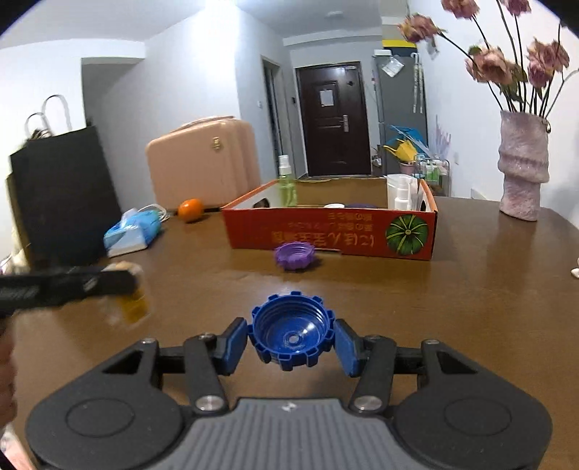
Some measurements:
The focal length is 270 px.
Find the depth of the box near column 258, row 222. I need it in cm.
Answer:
40.8
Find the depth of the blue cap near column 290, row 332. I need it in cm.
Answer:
14.6
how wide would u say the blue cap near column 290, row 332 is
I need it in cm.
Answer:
4.3
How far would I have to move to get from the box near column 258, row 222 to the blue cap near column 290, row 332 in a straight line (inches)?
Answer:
11.2
